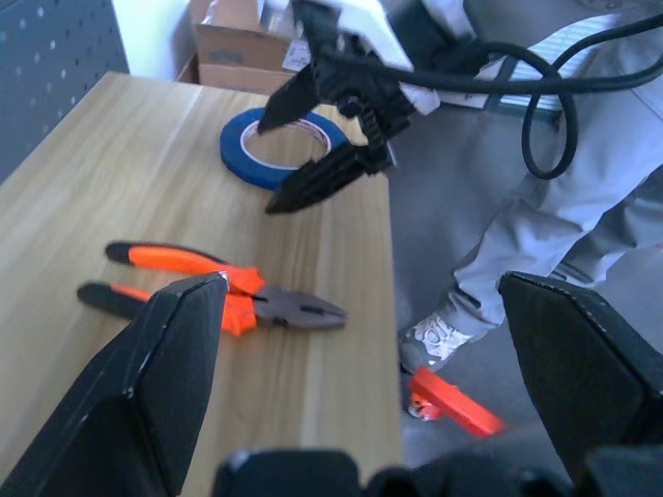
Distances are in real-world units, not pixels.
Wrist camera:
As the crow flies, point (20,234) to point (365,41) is 10 inches.
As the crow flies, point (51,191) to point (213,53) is 33 inches.
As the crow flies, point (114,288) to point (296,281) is 4 inches.
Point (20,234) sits 11 inches from the camera.
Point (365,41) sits 8 inches from the camera.
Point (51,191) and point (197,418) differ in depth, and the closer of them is point (197,418).
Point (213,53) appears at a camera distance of 40 inches.
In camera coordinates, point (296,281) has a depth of 11 inches.
